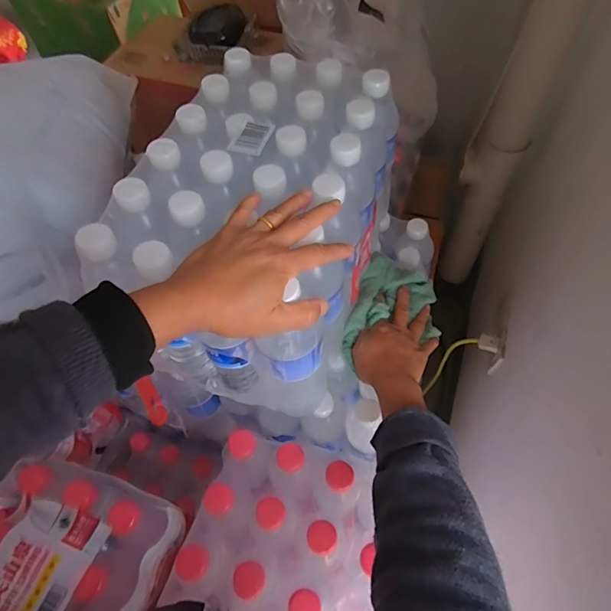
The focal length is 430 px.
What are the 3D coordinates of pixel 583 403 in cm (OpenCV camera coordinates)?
(37.9, 13.3, 58.4)

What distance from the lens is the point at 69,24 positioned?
1.269 metres

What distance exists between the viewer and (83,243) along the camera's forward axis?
36.8 centimetres

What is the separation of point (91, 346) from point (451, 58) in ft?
3.750

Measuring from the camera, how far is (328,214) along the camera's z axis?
366 millimetres

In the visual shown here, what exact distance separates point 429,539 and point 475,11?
3.696 feet

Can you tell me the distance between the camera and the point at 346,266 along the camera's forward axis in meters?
0.452

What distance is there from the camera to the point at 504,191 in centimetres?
120.3

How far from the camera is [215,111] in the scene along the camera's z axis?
0.511m

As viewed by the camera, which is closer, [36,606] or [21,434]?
[21,434]

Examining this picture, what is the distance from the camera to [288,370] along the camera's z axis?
39.3 centimetres

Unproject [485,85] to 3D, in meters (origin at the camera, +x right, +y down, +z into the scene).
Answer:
(0.452, -0.554, 1.074)

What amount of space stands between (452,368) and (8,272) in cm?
130.4

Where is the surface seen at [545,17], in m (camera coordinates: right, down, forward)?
(0.460, -0.552, 0.817)

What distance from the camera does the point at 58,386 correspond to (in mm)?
243

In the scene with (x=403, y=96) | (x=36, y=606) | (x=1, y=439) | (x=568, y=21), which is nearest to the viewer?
(x=1, y=439)

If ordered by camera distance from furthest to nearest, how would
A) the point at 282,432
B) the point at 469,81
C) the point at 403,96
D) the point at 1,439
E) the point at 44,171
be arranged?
the point at 469,81 → the point at 403,96 → the point at 282,432 → the point at 44,171 → the point at 1,439

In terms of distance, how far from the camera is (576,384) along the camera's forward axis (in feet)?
1.982

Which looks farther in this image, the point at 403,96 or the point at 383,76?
the point at 403,96

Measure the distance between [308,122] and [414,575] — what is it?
0.442 meters

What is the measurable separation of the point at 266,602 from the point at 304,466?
5.94 inches

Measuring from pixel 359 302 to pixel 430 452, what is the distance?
221mm

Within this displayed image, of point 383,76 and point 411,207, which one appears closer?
point 383,76
